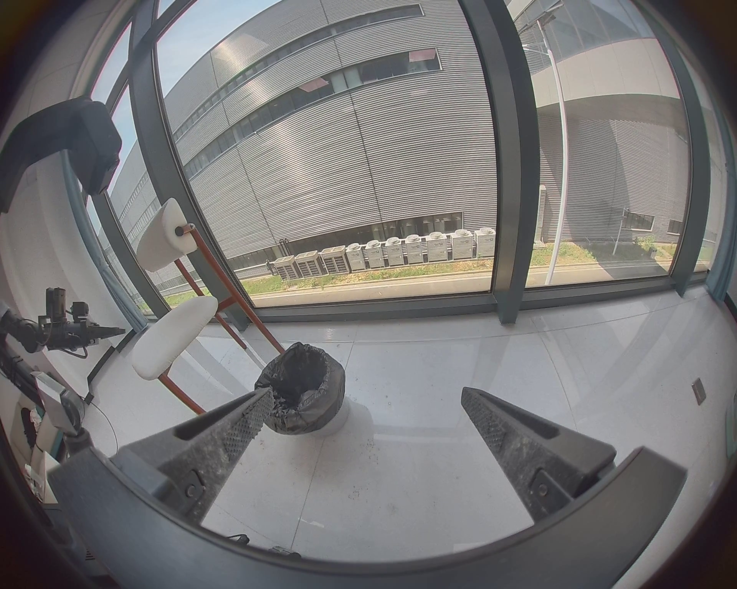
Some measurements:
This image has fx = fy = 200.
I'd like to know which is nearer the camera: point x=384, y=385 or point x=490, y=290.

Point x=384, y=385

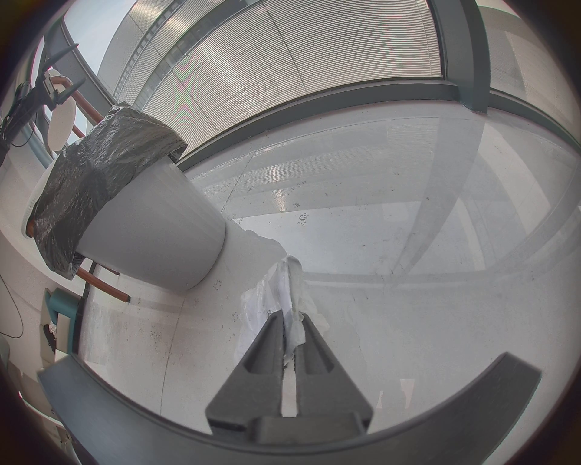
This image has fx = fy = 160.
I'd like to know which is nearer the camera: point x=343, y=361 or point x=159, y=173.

Point x=343, y=361

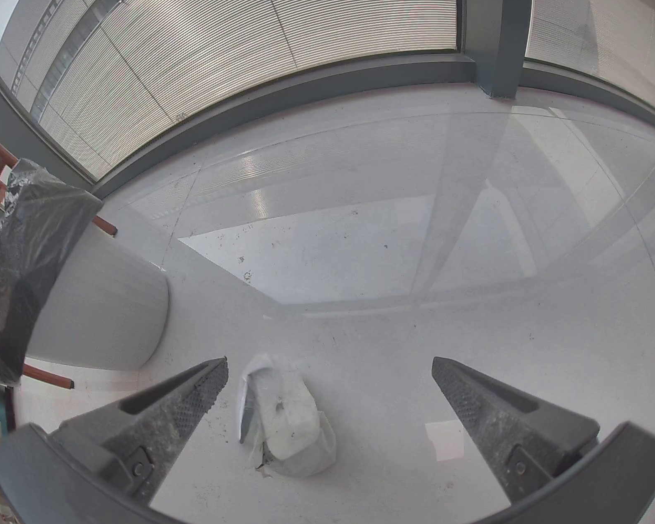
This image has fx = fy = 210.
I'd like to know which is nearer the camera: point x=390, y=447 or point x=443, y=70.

Point x=390, y=447

